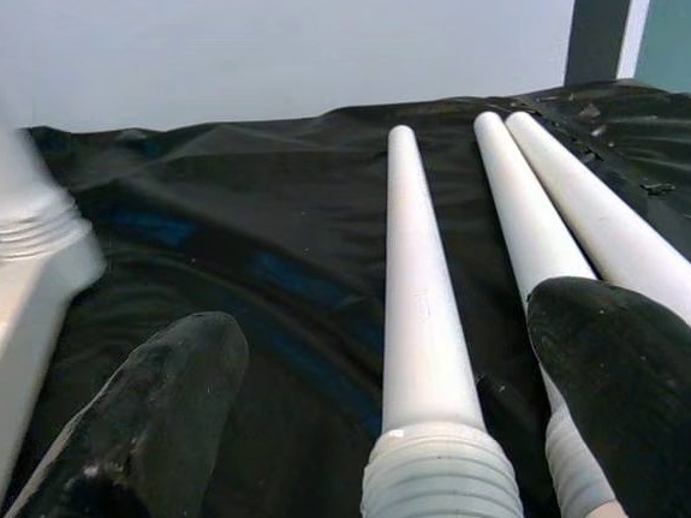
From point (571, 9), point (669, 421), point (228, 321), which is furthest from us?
point (571, 9)

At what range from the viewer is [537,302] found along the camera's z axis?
0.10m

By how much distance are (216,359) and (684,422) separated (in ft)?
0.23

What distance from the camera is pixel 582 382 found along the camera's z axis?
8.0cm

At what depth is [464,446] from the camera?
0.393ft

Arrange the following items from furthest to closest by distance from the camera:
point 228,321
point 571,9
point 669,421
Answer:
1. point 571,9
2. point 228,321
3. point 669,421

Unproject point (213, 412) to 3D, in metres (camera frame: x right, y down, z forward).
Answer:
(-0.022, 0.026, 0.081)

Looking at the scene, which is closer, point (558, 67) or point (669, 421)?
point (669, 421)

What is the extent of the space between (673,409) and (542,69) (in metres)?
0.58

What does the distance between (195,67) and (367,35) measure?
0.20 metres

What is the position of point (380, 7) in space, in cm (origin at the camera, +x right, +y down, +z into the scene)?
(3.8, -27.6, 53.5)

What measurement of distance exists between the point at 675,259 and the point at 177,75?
1.765 ft

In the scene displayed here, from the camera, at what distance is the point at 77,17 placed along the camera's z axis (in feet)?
1.78

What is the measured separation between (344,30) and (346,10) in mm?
21

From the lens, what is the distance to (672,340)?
0.227 feet

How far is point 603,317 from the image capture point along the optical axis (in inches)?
3.06

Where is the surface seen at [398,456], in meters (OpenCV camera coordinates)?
(0.014, 0.051, 0.125)

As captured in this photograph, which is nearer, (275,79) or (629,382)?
(629,382)

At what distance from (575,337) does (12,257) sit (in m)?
0.28

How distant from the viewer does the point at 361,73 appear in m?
0.56

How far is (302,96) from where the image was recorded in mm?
571

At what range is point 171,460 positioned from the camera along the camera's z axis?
6.5cm

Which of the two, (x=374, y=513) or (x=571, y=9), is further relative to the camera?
(x=571, y=9)
